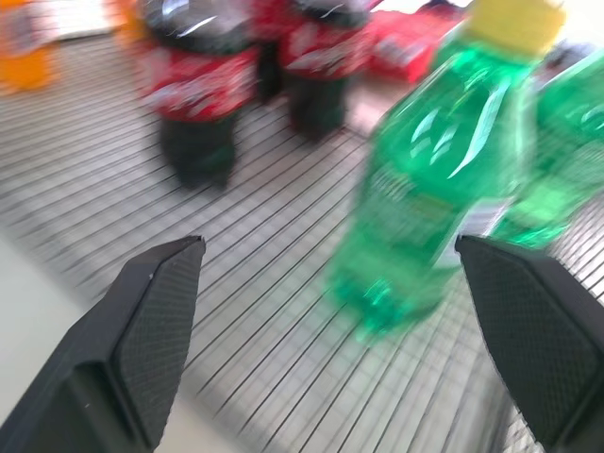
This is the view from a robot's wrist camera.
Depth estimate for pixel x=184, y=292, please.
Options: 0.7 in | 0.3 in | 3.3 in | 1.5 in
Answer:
3.3 in
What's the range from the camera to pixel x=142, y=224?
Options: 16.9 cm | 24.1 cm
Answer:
24.1 cm
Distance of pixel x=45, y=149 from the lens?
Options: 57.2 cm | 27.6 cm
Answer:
27.6 cm
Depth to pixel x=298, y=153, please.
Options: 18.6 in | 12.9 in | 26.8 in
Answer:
12.9 in
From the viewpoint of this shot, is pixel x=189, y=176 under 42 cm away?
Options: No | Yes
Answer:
Yes
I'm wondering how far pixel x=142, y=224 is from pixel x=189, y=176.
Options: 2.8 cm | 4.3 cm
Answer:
4.3 cm
